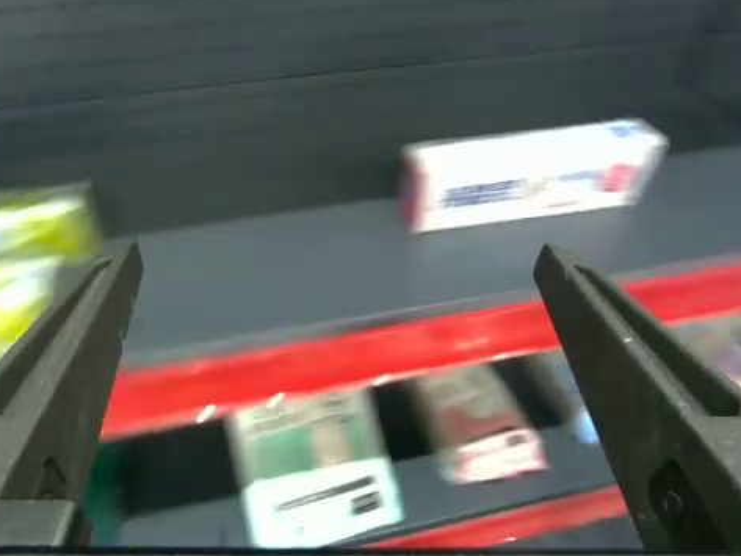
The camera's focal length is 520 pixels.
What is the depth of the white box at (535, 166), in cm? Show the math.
Actual size ≈ 6.8 cm
Edges: (531, 131), (541, 217)
Size in pixels = √((541 − 531)² + (217 − 131)²) = 87 px
Depth = focal length × actual size ÷ size in pixels = 520 × 6.8 ÷ 87 = 40.6 cm
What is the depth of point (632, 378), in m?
0.091
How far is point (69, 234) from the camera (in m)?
0.391
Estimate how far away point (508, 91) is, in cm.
59.1
